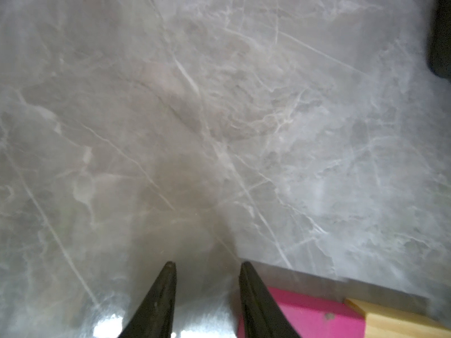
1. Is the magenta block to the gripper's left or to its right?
right
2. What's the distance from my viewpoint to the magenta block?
approximately 9.7 cm
